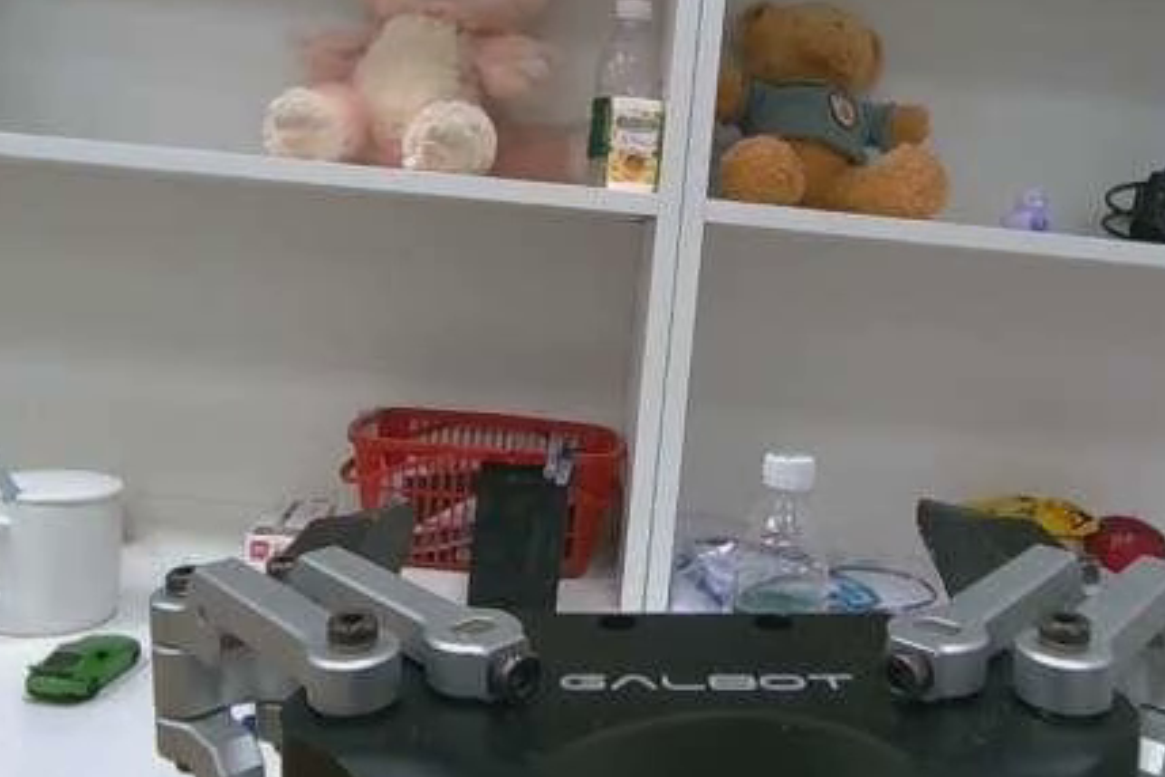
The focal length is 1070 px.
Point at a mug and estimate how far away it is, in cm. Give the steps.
Location: (47, 541)
Opposite edges: (39, 471), (39, 634)
Apparent size = 634 - 471 = 163 px
True size ≈ 10.9 cm
Depth = focal length × true size / apparent size = 1070 × 10.9 / 163 = 71.6 cm
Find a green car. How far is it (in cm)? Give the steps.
Location: (82, 664)
Opposite edges: (36, 700), (127, 636)
Apparent size = √((127 - 36)² + (700 - 636)²) = 111 px
True size ≈ 6.7 cm
Depth = focal length × true size / apparent size = 1070 × 6.7 / 111 = 64.6 cm
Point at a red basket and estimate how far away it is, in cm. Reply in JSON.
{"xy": [422, 457], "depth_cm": 90.8}
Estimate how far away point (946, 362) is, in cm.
111.5
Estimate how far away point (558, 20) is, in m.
1.080
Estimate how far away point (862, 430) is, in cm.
111.5
